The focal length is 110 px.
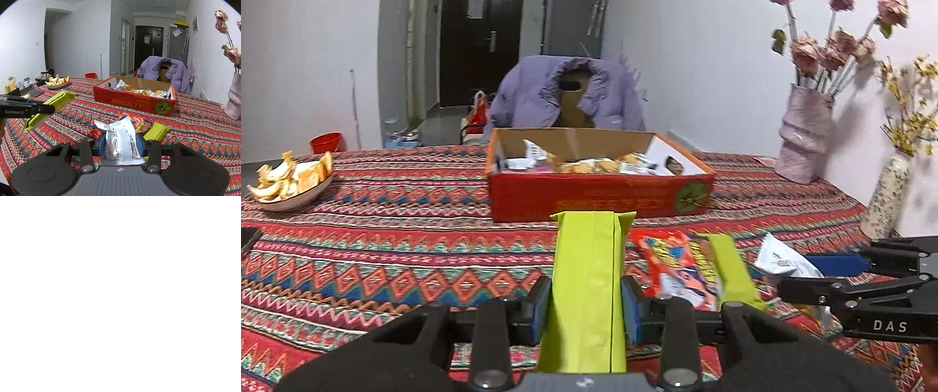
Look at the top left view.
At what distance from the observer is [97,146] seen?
0.312ft

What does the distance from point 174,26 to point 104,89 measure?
9.739 ft

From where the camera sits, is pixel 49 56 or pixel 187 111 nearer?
pixel 187 111

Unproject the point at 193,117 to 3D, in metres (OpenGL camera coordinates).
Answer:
(0.289, -0.034, -0.388)

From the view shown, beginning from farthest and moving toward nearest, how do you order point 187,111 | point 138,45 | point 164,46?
1. point 138,45
2. point 164,46
3. point 187,111

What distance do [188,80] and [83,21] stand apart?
312.0cm

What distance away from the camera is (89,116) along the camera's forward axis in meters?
0.380

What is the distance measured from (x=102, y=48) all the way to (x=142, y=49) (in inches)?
90.30

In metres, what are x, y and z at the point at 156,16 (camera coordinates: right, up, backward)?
(1.422, 3.677, -3.172)

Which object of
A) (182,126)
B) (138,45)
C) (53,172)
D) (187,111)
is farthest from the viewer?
(138,45)

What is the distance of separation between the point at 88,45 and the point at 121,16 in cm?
142.6

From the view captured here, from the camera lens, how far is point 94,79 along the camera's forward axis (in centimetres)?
79.0

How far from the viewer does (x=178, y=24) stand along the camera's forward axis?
2.044 meters

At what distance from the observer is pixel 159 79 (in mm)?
1191

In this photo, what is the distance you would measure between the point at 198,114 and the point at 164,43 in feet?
14.656

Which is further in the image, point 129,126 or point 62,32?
point 62,32

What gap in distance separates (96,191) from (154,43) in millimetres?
4885

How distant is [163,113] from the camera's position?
1.278 ft

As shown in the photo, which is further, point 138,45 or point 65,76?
point 138,45

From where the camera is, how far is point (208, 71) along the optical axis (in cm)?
101.4

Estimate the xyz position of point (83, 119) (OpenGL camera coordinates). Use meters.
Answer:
(-0.129, -0.036, -0.363)

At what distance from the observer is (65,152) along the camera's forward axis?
0.071 meters

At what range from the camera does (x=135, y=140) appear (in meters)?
0.131
